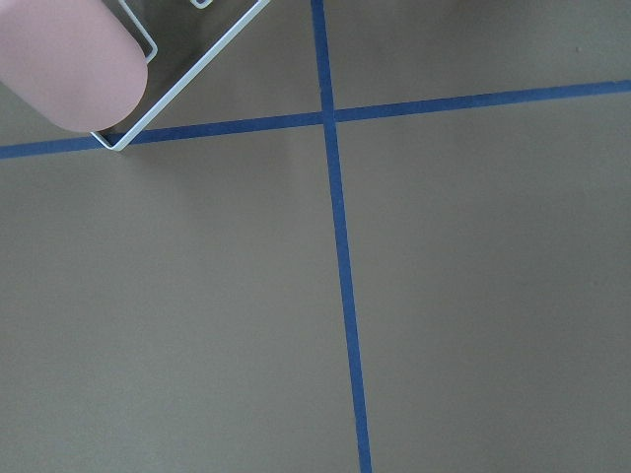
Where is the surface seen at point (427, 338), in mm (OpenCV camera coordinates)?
(95, 85, 388)

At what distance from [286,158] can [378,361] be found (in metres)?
0.187

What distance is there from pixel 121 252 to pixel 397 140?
24.5cm

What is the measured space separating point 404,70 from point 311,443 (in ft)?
1.058

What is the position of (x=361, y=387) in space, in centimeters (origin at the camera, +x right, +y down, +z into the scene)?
(3.9, 12.8, 39.1)

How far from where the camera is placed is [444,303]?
15.20 inches

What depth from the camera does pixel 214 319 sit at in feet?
1.258

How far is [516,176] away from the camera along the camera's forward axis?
1.239ft

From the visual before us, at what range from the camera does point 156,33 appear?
0.361 m

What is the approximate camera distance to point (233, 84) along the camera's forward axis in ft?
1.203

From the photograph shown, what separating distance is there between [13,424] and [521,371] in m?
0.437

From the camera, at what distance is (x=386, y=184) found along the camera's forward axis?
376 mm

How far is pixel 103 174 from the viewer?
0.371 m

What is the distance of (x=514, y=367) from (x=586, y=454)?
105mm

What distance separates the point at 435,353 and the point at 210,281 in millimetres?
199

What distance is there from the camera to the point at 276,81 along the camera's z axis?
0.367m

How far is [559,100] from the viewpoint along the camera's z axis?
0.373m

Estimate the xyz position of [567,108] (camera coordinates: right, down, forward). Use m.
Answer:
(0.206, -0.106, 0.373)
